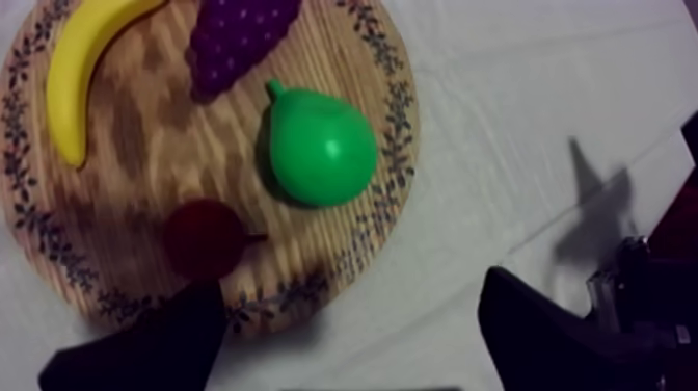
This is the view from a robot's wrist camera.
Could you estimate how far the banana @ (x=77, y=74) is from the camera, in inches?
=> around 8.1 in
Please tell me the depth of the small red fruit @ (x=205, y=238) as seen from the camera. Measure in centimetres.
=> around 22.3 cm
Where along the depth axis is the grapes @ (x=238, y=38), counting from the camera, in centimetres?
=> around 23.4 cm
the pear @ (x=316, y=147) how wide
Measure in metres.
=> around 0.065 m
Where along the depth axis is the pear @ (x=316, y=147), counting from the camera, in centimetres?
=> around 22.8 cm
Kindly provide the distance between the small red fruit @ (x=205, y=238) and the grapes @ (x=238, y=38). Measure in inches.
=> around 4.9 in
